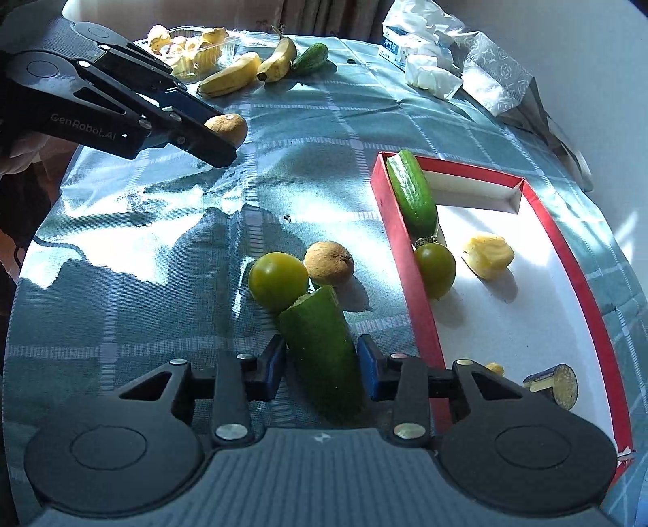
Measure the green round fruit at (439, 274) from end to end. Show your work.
True span ≈ 3.4 cm
Edge pixels: (429, 243), (446, 293)
Apparent span = √((446 − 429)² + (293 − 243)²) = 53 px
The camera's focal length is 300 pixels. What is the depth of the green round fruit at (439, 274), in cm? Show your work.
Distance = focal length × true span ÷ apparent span = 300 × 3.4 ÷ 53 = 19.2 cm
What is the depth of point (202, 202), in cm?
21.5
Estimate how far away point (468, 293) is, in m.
0.21
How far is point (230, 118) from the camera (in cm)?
16.6
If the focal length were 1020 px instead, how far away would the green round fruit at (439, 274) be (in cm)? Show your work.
Distance = focal length × true span ÷ apparent span = 1020 × 3.4 ÷ 53 = 65.4 cm
